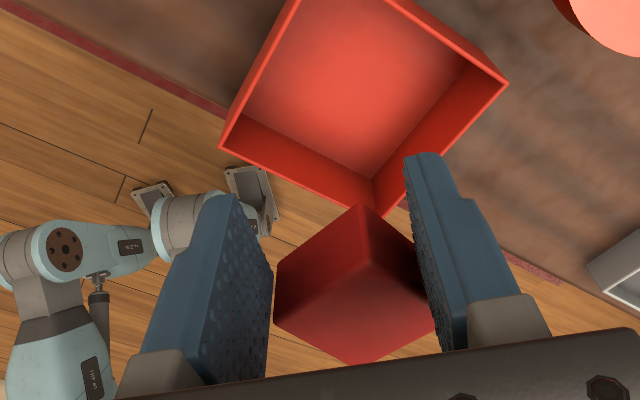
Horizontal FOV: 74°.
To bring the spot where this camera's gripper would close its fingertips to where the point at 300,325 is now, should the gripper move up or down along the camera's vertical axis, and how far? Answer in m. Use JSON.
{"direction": "down", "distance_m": 0.031}

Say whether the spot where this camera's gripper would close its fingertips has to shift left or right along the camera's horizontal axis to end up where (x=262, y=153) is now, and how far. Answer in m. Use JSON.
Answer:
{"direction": "left", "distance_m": 0.043}

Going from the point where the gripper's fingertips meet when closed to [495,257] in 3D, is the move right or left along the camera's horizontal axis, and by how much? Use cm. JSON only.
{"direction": "right", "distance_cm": 3.0}

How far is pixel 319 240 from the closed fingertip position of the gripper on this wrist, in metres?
0.008

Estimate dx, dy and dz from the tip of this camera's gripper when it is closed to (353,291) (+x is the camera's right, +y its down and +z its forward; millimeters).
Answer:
(6, 19, -12)

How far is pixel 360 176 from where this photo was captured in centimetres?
35.0

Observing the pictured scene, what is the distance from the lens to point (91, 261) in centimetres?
93.6

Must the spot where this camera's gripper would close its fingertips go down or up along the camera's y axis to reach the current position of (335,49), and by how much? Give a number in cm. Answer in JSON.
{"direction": "up", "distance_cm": 10.8}

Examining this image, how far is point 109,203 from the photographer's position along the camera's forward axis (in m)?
1.375

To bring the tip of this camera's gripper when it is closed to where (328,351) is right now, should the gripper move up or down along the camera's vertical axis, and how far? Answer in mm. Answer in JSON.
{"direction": "down", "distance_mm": 42}

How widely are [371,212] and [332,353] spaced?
0.048 metres

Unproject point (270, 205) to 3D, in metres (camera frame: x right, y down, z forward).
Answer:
(-0.157, 0.018, 1.356)

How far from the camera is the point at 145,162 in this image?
1.277 metres

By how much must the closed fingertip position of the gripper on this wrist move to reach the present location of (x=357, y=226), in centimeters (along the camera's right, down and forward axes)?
(0.7, 0.1, -0.7)

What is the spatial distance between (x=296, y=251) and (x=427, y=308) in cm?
4.5

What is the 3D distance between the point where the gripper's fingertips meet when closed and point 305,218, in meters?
1.296

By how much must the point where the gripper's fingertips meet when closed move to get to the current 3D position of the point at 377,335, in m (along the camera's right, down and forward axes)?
(0.014, 0.035, 0.002)

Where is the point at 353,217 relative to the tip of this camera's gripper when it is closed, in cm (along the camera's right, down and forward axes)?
(0.7, -0.2, -0.3)

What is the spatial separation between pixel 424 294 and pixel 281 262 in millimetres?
49

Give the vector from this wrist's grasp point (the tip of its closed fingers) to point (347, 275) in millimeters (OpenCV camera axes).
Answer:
(4, 14, -15)
